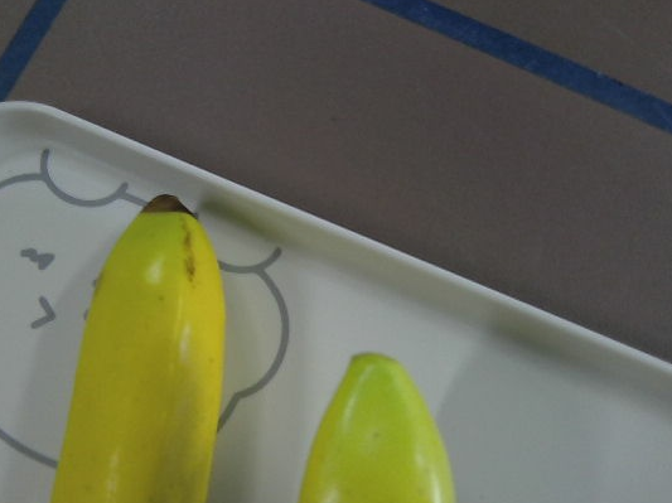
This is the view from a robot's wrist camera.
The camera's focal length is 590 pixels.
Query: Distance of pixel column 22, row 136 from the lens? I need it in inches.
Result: 7.4
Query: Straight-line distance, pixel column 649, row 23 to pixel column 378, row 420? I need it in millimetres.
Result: 164
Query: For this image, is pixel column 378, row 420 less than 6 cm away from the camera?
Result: No
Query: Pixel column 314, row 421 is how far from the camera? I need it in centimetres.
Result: 17.4
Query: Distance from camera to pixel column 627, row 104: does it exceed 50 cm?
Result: No
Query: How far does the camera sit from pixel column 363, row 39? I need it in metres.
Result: 0.200
